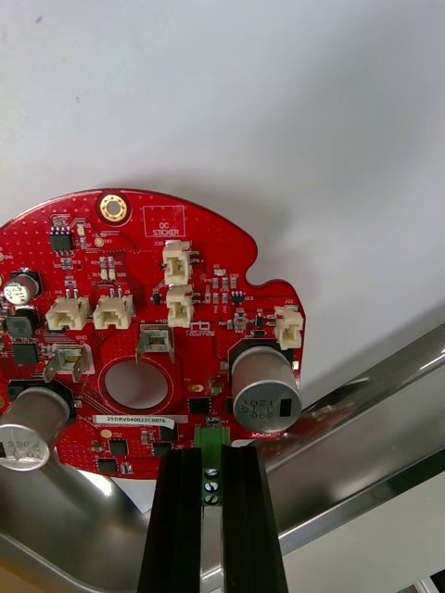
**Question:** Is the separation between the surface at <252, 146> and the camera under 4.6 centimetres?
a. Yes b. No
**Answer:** b

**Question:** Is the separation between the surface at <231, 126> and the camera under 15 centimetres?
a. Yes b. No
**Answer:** a

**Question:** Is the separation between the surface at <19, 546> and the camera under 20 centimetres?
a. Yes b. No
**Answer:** a

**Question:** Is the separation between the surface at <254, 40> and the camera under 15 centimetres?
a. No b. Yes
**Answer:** b

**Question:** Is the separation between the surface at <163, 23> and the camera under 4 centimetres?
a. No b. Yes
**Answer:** a

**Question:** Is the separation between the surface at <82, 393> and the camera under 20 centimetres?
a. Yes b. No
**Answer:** a

